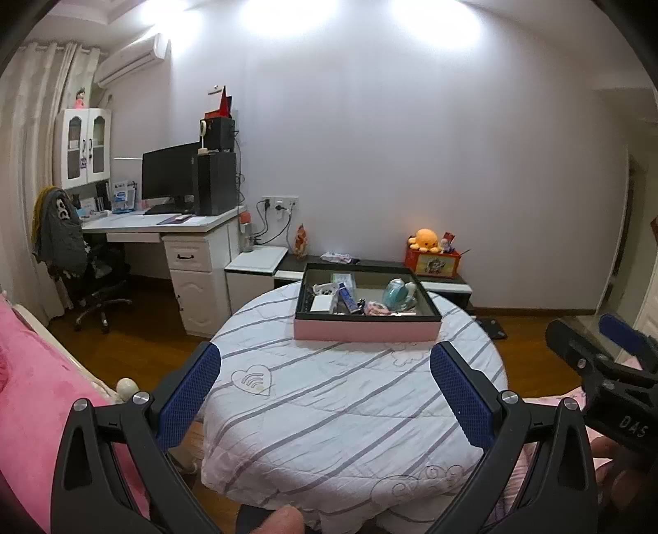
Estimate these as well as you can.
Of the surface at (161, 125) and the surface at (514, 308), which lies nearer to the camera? The surface at (161, 125) is closest.
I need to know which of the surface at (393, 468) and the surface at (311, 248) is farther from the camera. The farther one is the surface at (311, 248).
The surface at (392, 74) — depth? I'd estimate 1.21 meters.
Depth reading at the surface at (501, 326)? Roughly 1.60 meters from the viewpoint.
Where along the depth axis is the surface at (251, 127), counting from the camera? The surface at (251, 127) sits about 1.42 meters away.
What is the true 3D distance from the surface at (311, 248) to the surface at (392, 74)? Estimated: 1.32 meters.
